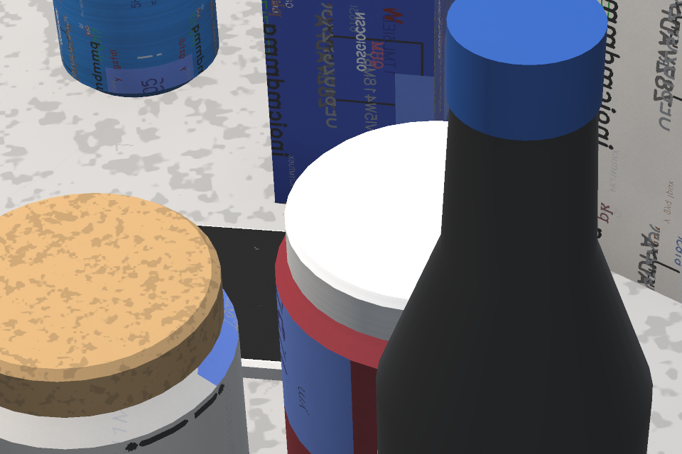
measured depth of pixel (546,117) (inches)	14
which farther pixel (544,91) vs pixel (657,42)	pixel (657,42)
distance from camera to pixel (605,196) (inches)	25
